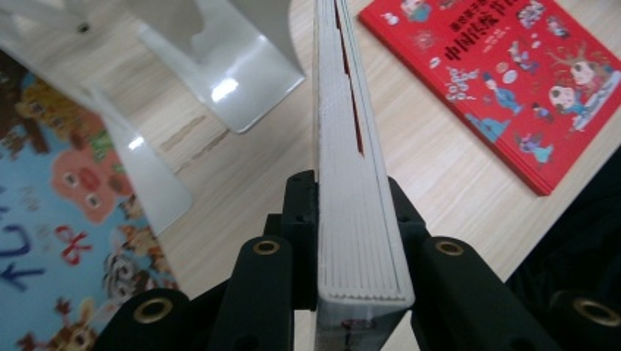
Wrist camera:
Operator: Say whether the point at (552, 28) sits closer to the lens than the point at (68, 146) does.
A: Yes B: No
Robot: B: No
Operator: From where this photo was taken, how far away is the point at (577, 225)?
A: 146.2 cm B: 74.8 cm C: 38.2 cm
Robot: C: 38.2 cm
Operator: If I'm looking through this camera, how far away is the point at (53, 135)?
A: 5.9 cm B: 10.8 cm C: 36.6 cm D: 19.9 cm
Robot: D: 19.9 cm
Operator: So how far away from us is the point at (196, 278) in this picture?
A: 25.2 cm B: 4.3 cm C: 14.0 cm D: 7.7 cm
Robot: A: 25.2 cm
Operator: Is the point at (355, 173) at a shallower depth than the point at (21, 209)?
A: Yes B: No
Robot: A: Yes
Operator: How far are the point at (53, 135) and the point at (577, 225) from each other?
A: 231.5 cm B: 52.7 cm C: 485.1 cm D: 110.4 cm
Robot: B: 52.7 cm
